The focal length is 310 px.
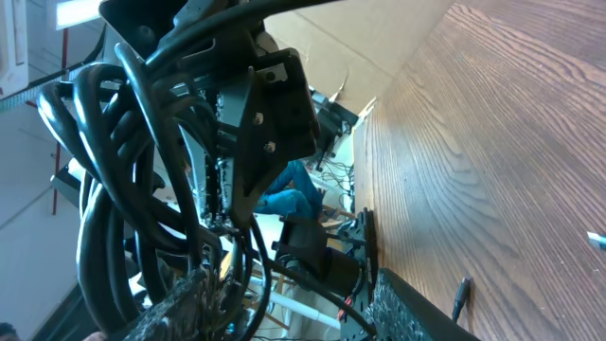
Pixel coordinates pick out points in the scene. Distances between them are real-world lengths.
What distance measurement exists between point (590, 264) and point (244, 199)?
0.909 feet

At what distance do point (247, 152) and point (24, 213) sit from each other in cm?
485.1

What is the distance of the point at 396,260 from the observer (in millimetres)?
458

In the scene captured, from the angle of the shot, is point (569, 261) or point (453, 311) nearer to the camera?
point (569, 261)

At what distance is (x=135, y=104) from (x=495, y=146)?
41.8 cm

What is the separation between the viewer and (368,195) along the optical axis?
0.645m

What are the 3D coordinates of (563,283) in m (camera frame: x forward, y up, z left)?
(0.249, -0.094, -0.216)

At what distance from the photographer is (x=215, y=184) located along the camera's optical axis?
14.6 cm

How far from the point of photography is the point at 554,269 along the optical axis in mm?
261

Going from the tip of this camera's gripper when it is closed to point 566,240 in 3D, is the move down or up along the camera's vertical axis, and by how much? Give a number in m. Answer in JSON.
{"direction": "down", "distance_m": 0.027}

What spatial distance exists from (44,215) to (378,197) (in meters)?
4.747

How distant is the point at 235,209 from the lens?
139mm

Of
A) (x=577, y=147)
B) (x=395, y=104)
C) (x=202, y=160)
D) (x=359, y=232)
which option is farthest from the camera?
(x=395, y=104)

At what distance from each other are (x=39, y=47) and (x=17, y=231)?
2.148m

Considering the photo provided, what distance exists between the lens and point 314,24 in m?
0.797

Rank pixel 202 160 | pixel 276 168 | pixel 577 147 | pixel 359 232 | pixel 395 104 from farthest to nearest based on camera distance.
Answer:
pixel 395 104 → pixel 359 232 → pixel 577 147 → pixel 276 168 → pixel 202 160

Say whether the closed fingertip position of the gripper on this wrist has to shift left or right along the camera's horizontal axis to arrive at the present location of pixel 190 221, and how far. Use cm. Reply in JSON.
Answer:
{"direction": "left", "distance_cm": 3.9}

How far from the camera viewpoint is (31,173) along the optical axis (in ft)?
12.043

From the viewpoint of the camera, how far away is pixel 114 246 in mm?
99

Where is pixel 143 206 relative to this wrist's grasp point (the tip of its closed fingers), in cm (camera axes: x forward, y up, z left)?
(0.3, 2.3, 5.0)

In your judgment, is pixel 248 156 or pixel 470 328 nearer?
pixel 248 156

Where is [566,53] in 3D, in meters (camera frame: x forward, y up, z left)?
(0.358, 0.135, -0.313)

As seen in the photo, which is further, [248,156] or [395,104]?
[395,104]

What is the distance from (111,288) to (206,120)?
0.084 meters

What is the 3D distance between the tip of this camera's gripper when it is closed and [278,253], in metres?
0.332

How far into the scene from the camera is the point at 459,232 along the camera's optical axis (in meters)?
0.374

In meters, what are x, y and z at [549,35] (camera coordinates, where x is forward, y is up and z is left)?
(0.398, 0.174, -0.325)
